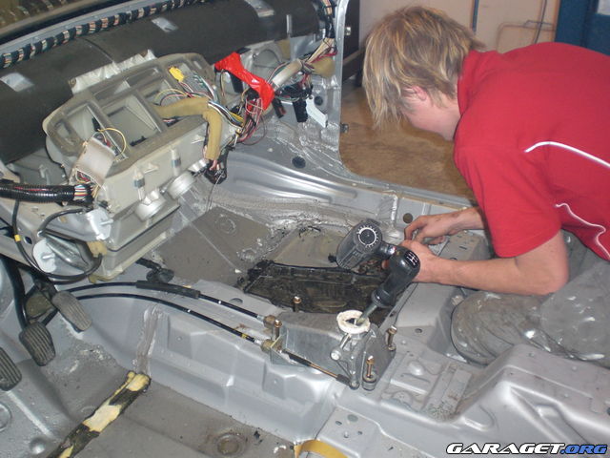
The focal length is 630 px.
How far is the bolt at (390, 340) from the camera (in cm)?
115.0
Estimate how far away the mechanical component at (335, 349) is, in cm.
115.0
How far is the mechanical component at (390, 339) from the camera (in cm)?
115.0
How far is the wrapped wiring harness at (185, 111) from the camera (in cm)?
134.0
